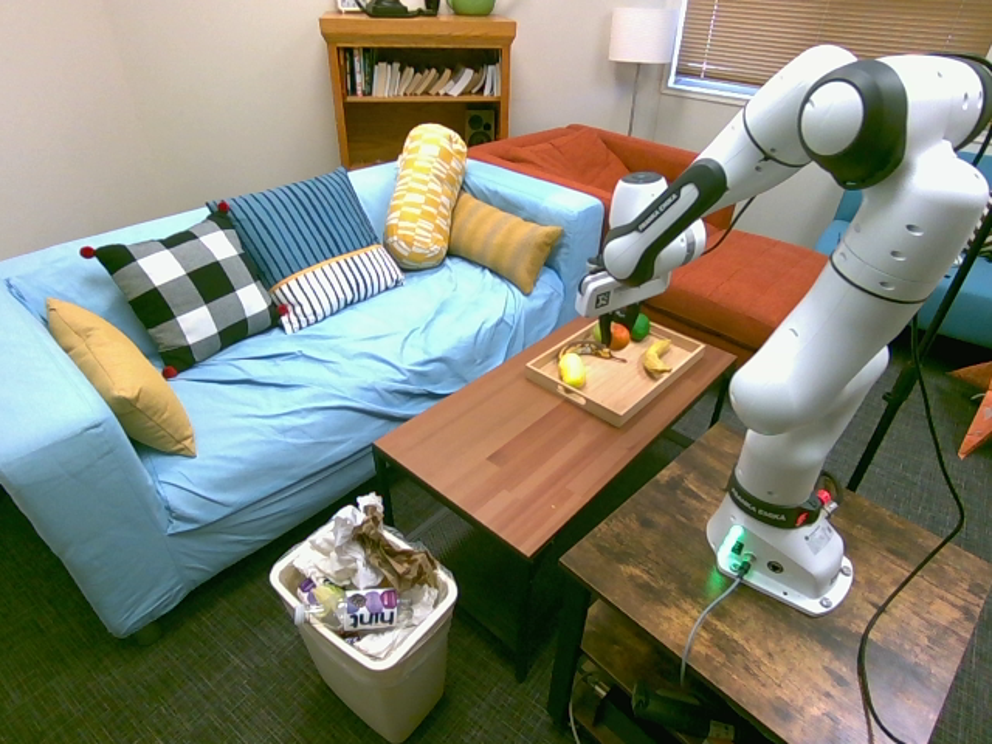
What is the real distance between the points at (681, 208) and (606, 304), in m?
0.315
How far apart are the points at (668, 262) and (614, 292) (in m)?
0.180
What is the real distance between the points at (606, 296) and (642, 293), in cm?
9.0
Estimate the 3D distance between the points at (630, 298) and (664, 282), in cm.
8.2
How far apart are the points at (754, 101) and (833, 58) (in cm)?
9.3
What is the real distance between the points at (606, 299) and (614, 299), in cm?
2.0
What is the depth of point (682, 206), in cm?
83.1
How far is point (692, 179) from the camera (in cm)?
80.7
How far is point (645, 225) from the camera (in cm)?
88.4
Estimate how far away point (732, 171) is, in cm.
78.2
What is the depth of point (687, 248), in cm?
96.4
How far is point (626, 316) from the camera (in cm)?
120.2
